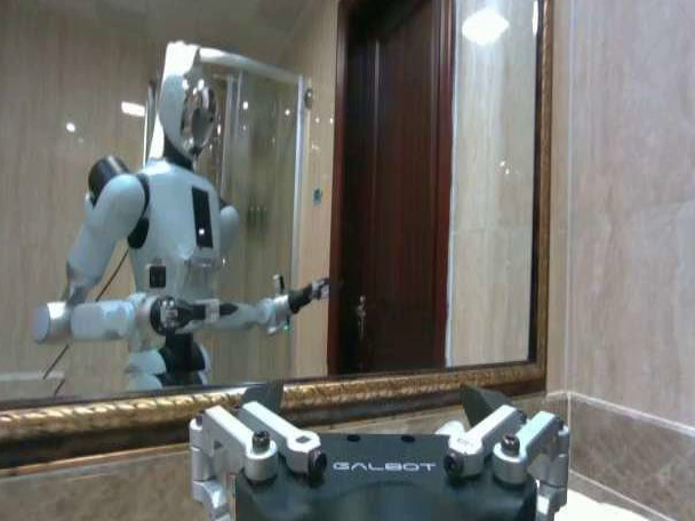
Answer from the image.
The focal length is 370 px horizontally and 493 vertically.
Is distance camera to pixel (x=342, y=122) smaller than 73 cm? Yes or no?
No.
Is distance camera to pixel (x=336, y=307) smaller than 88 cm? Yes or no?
No.
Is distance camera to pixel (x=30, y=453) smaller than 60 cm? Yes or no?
Yes.
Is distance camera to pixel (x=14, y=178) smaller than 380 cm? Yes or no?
Yes.
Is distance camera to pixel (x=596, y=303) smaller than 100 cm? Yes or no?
Yes.
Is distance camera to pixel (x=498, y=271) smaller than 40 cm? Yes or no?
No.
